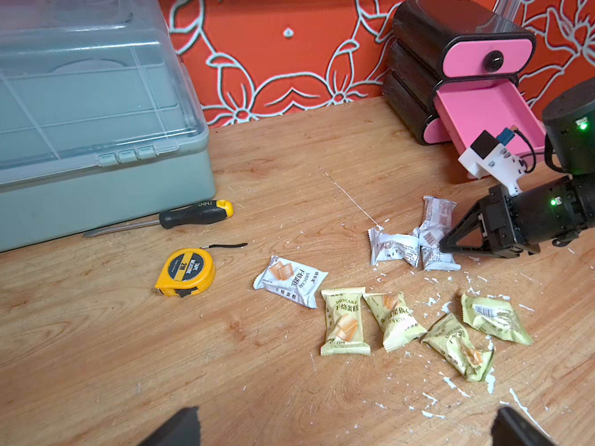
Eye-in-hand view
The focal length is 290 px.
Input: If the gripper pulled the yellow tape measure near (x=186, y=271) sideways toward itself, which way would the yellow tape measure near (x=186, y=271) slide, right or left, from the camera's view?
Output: right
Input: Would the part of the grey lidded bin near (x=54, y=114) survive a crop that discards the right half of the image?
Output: yes
